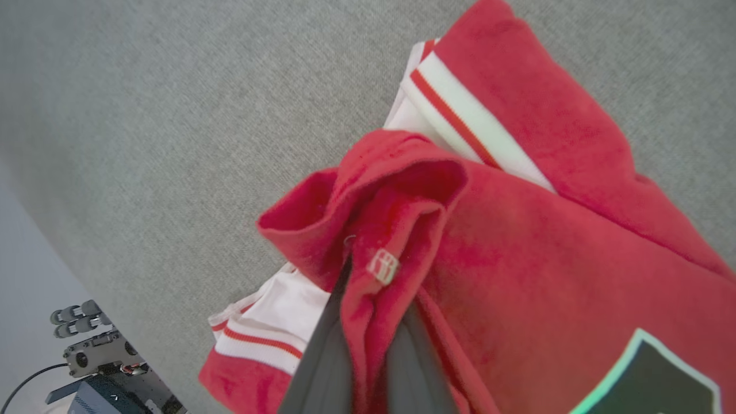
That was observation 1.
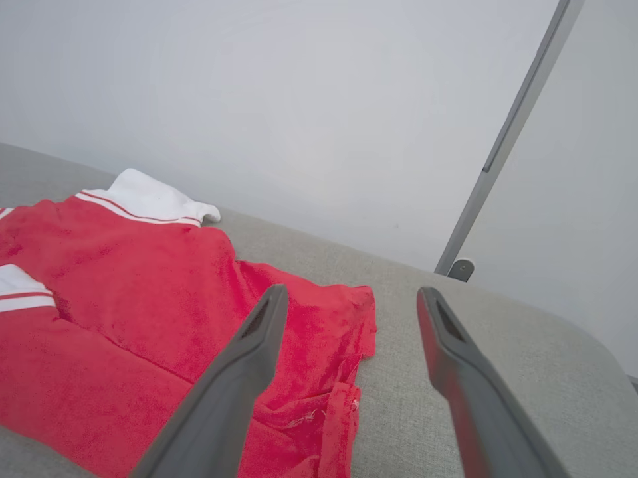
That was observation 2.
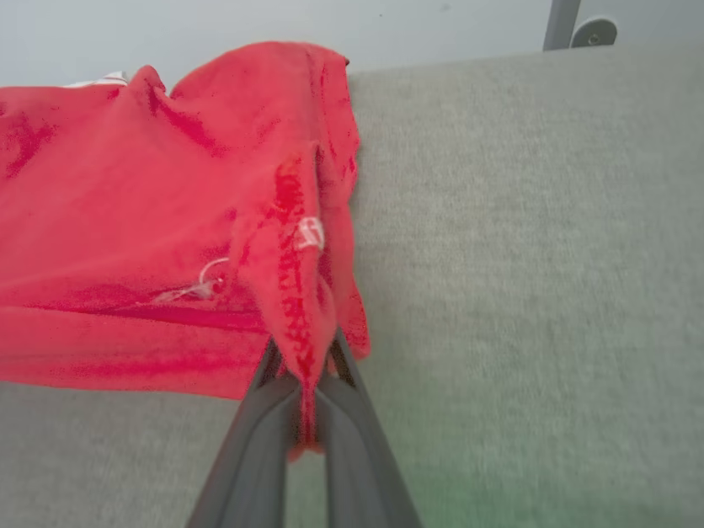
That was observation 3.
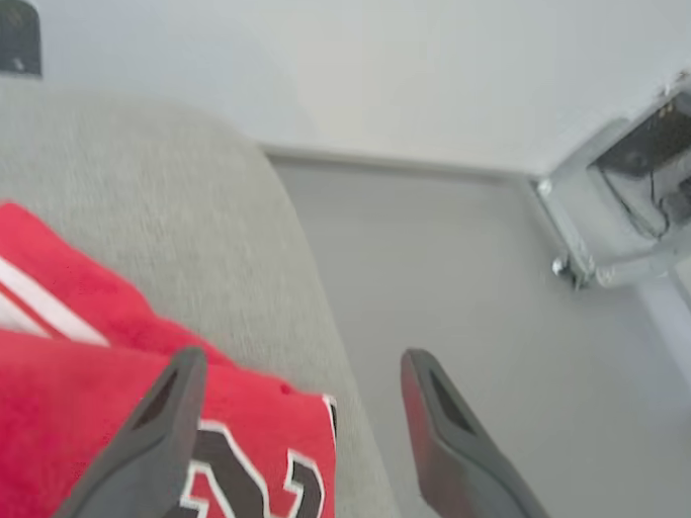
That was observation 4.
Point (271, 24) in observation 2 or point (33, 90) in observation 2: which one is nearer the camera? Going with point (271, 24) in observation 2.
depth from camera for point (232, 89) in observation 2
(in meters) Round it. It's 0.59 m away.
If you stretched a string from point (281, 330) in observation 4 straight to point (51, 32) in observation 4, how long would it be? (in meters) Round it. Straight line: 0.40 m.
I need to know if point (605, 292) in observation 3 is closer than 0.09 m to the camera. no
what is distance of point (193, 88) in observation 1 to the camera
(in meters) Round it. I'd estimate 0.15 m.
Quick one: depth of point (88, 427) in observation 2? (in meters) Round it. Point (88, 427) in observation 2 sits about 0.20 m away.
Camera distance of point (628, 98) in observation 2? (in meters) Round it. It's about 0.44 m away.
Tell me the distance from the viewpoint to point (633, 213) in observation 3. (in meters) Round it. Somewhere near 0.18 m.
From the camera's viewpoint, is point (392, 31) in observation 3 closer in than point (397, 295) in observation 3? no
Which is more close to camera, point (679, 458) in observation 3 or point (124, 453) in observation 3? It looks like point (679, 458) in observation 3 is nearer.
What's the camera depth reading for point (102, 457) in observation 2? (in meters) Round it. Roughly 0.20 m.
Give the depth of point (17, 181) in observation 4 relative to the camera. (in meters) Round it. Approximately 0.25 m.
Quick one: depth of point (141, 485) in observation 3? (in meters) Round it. The depth is 0.14 m.
